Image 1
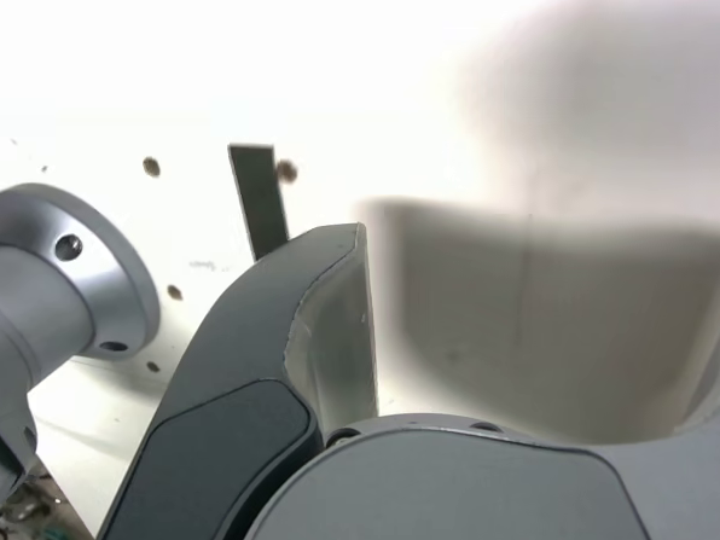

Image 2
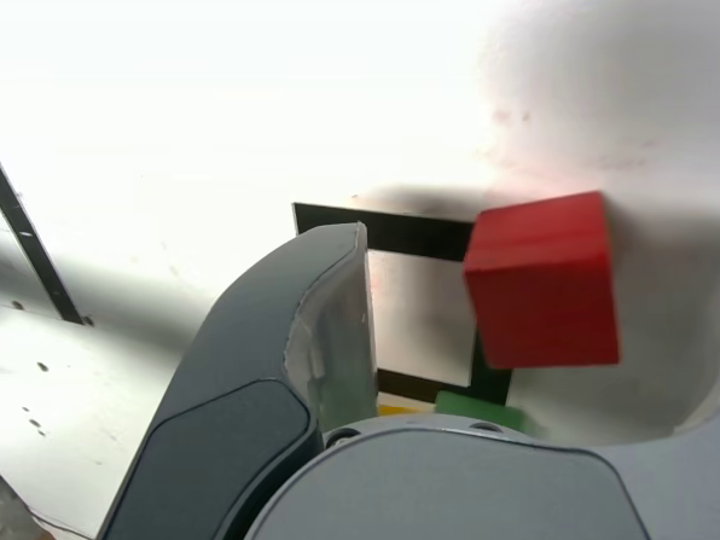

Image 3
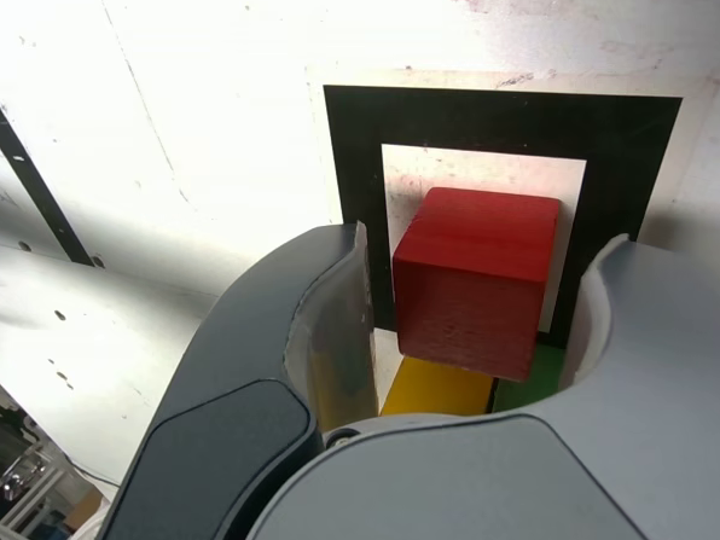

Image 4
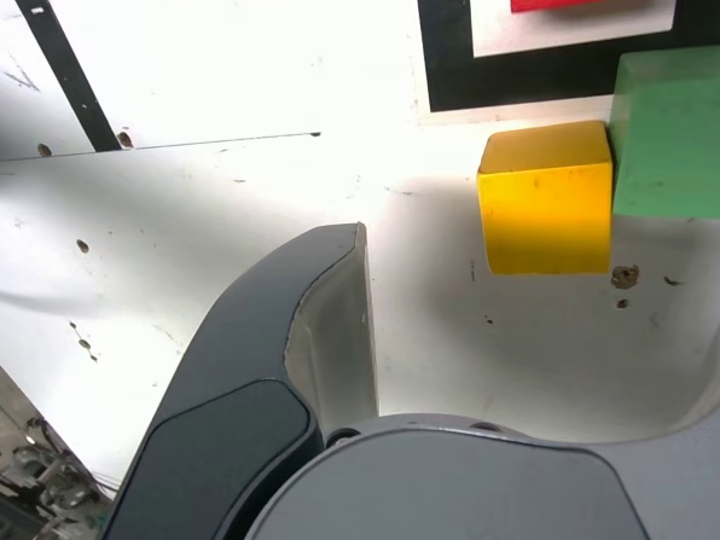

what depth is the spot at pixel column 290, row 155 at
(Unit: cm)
It's about 22.0 centimetres away.

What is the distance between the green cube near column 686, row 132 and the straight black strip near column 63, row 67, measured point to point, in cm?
Straight line: 26.8 centimetres.

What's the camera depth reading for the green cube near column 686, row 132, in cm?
It's 12.8 centimetres away.

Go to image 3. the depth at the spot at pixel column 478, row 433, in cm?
Looks like 6.0 centimetres.

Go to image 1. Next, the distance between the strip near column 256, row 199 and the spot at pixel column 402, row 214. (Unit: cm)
The distance is about 6.0 centimetres.

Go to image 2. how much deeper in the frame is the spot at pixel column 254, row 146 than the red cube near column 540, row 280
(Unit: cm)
5.3 centimetres farther.

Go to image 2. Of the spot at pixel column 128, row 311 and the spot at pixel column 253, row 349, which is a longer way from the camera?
The spot at pixel column 128, row 311 sits farther back.

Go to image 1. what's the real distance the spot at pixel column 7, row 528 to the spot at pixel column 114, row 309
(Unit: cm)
Close to 318.5 centimetres.

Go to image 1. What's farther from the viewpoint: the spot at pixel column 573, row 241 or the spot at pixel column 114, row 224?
The spot at pixel column 114, row 224, I'd say.

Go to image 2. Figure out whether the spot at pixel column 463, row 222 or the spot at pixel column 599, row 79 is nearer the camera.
The nearer one is the spot at pixel column 599, row 79.

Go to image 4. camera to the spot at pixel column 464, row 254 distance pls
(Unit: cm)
Roughly 22.0 centimetres.

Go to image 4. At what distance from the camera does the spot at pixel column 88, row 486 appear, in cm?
Roughly 273.0 centimetres.

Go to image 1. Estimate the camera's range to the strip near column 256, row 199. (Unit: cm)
Depth: 18.9 centimetres.

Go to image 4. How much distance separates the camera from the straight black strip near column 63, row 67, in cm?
It's 23.4 centimetres away.

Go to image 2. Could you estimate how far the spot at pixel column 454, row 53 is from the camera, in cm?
Depth: 14.5 centimetres.

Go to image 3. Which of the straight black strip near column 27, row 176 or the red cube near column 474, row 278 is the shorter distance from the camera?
It looks like the red cube is nearer.

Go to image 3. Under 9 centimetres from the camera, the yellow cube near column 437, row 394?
No.

